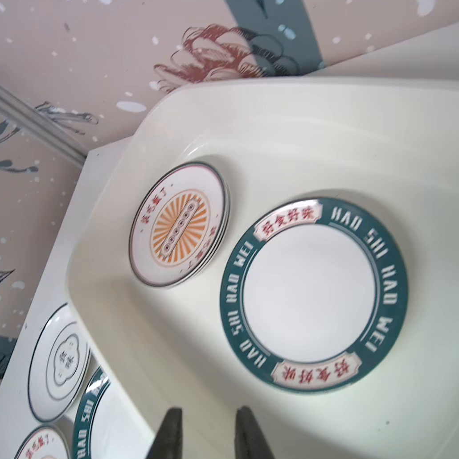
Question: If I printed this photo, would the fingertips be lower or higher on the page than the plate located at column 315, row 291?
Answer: The fingertips are lower in the photo.

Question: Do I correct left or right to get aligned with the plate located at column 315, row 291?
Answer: Pretty sure it's right.

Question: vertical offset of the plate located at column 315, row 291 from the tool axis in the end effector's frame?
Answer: You'd move 7.8 cm down.

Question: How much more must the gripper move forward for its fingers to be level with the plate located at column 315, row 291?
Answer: 18.2 cm in the pointing direction.

